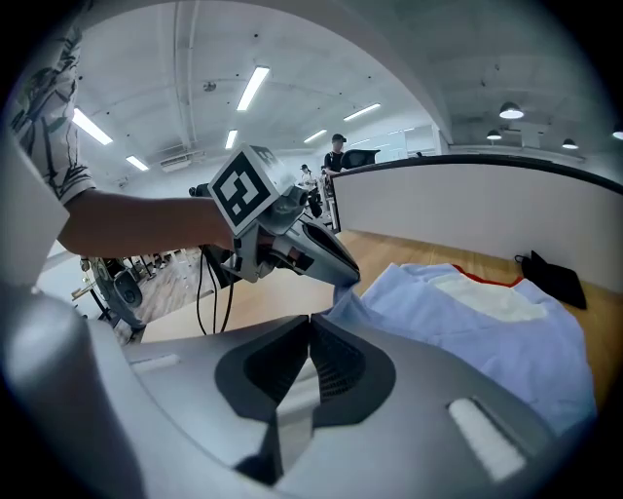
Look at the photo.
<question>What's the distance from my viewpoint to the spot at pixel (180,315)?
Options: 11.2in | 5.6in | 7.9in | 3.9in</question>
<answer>11.2in</answer>
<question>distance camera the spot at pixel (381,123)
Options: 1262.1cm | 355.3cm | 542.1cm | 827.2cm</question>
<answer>355.3cm</answer>
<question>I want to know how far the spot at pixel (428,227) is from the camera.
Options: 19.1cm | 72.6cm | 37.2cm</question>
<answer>37.2cm</answer>
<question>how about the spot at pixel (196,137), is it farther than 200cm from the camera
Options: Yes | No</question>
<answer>Yes</answer>
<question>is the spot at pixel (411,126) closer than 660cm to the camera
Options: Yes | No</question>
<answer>Yes</answer>
